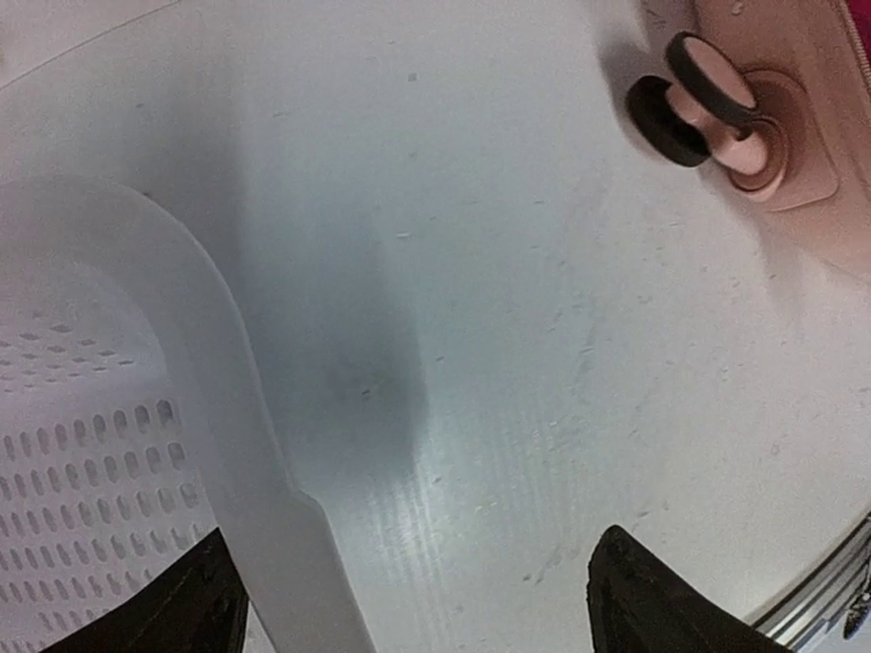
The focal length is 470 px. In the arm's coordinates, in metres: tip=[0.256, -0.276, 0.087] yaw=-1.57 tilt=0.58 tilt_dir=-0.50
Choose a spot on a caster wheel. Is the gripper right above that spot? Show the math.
Caster wheel: pixel (694, 82)
Spot straight below the gripper: (358, 468)
Gap right in the image ≈ 0.131 m
Gap up in the image ≈ 0.159 m
Image right, in the arm's axes = (cos(yaw), sin(yaw)) = (cos(-1.57), sin(-1.57)) = (0.001, -1.000)
Image up, in the arm's axes = (-sin(yaw), cos(yaw)) = (1.000, 0.001)
Move = gap right * image right + gap up * image up = 0.131 * (0.001, -1.000) + 0.159 * (1.000, 0.001) = (0.159, -0.131) m
Goal = tip + move = (0.256, -0.276) + (0.159, -0.131) = (0.415, -0.407) m
Distance to move = sqrt(0.159^2 + (-0.131)^2) = 0.206 m
Lined up (within 0.02 m)? 0.206 >= 0.02, so no
